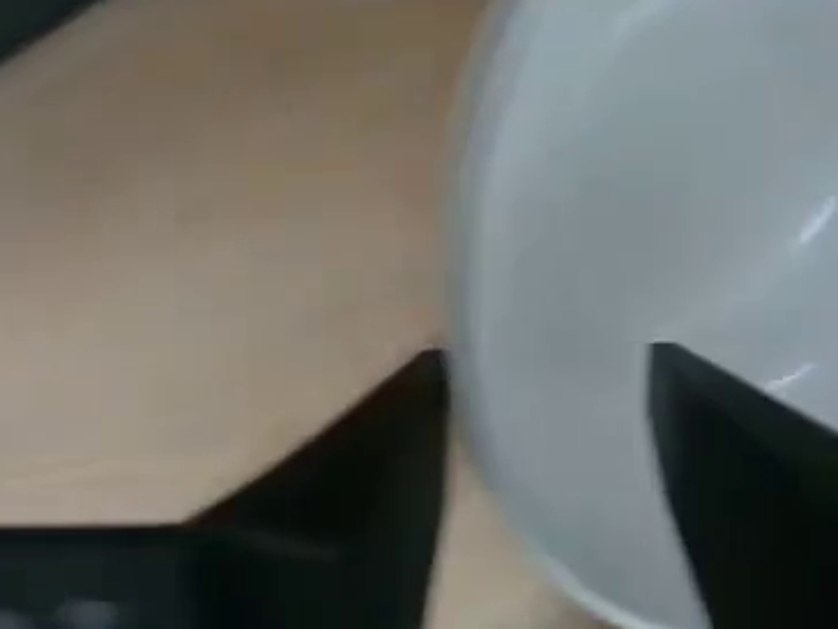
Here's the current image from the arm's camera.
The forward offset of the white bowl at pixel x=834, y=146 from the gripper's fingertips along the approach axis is 2.3 inches.
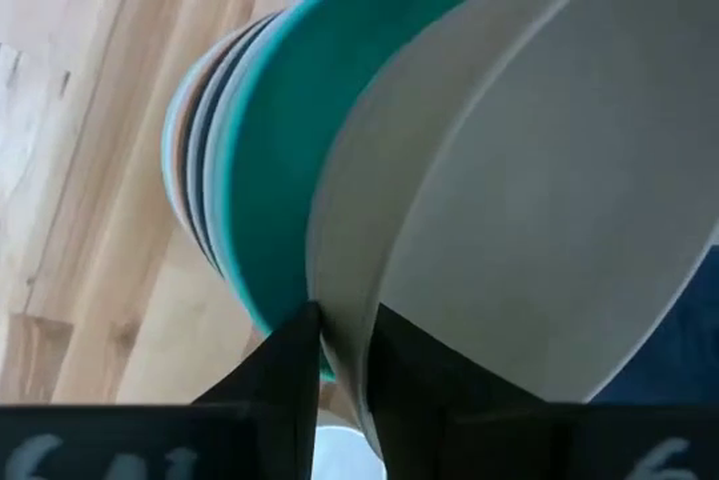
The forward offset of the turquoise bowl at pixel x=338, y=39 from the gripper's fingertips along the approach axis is 1.9 inches.
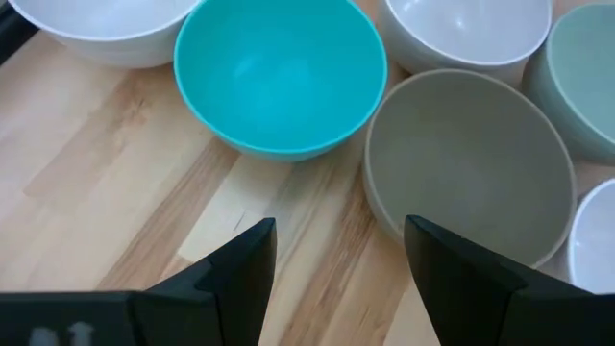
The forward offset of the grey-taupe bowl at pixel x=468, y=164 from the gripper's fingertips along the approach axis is 6.2 inches.
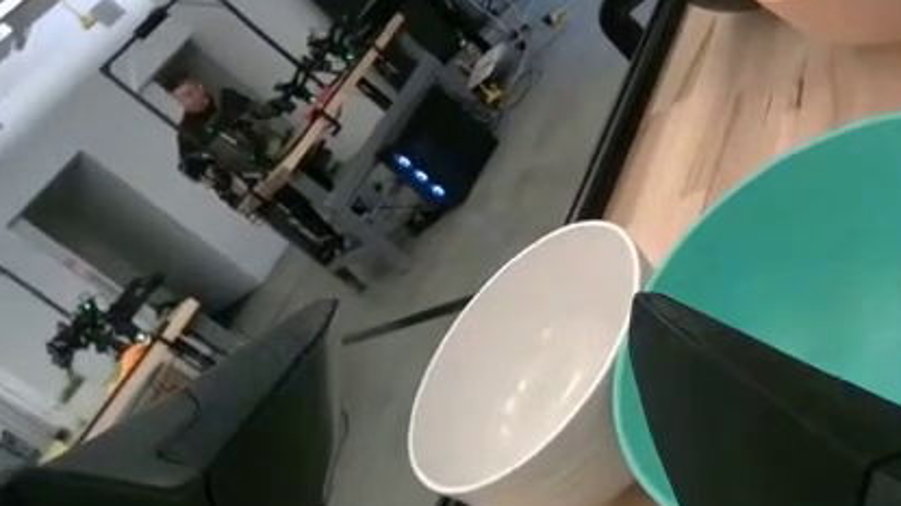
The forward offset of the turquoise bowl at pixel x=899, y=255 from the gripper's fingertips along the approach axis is 5.1 inches.
